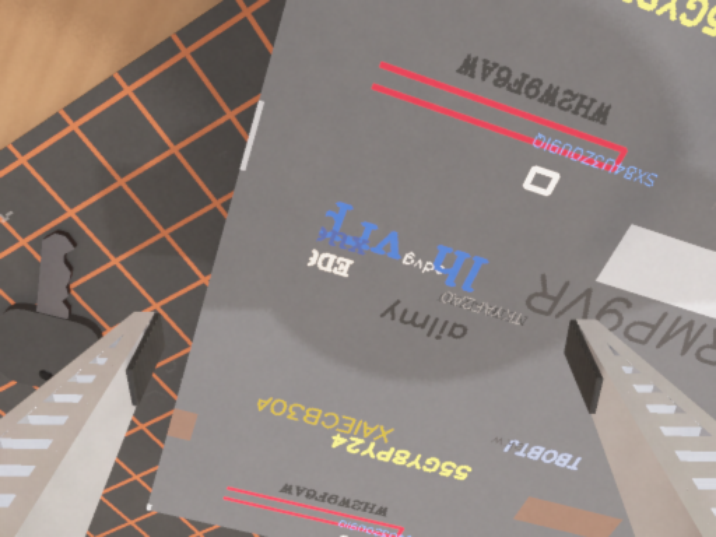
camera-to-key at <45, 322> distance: 19 cm
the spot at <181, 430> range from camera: 19 cm
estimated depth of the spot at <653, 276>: 16 cm
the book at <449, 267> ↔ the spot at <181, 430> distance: 9 cm
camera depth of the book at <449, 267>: 16 cm
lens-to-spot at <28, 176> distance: 17 cm
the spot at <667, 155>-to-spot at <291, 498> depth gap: 6 cm
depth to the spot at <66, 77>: 16 cm
